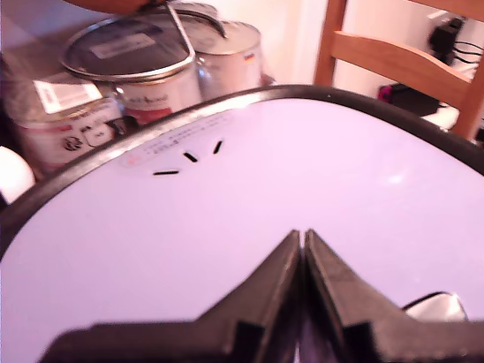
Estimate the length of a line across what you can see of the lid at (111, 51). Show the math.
Real size ≈ 14.6 cm
Opposite edges: (63, 57), (182, 43)
Size in pixels = √((182 − 63)² + (57 − 43)²) = 120 px
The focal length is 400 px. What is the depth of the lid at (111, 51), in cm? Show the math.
Depth = focal length × real size / size in pixels = 400 × 14.6 / 120 = 48.7 cm
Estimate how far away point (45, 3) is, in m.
0.561
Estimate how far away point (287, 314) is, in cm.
9.8
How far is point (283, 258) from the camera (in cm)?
10.9
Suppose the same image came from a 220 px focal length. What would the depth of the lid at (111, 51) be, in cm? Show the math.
Depth = focal length × real size / size in pixels = 220 × 14.6 / 120 = 26.8 cm
